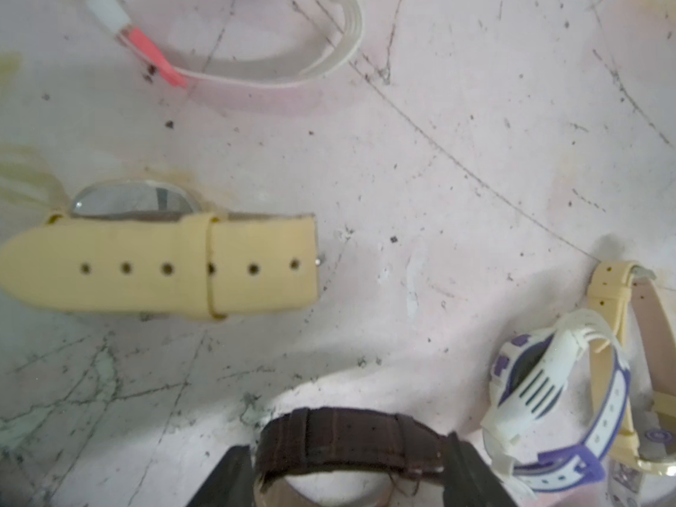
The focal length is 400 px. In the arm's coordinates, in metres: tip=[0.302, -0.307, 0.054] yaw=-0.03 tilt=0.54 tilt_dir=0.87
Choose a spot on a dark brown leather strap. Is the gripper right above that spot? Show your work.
Dark brown leather strap: at (345, 442)
Spot straight below the gripper: (332, 437)
Offset right in the image ≈ 0.003 m
Offset up in the image ≈ -0.002 m
Image right, in the arm's axes = (cos(yaw), sin(yaw)) = (cos(-0.03), sin(-0.03)) = (1.000, -0.030)
Image up, in the arm's axes = (-sin(yaw), cos(yaw)) = (0.030, 1.000)
Move = offset right * image right + offset up * image up = 0.003 * (1.000, -0.030) + (-0.002) * (0.030, 1.000) = (0.003, -0.002) m
Target = tip + move = (0.302, -0.307) + (0.003, -0.002) = (0.305, -0.309) m
Length of the move = sqrt(0.003^2 + (-0.002)^2) = 0.004 m
Lined up (within 0.02 m)? 0.004 < 0.02, so yes
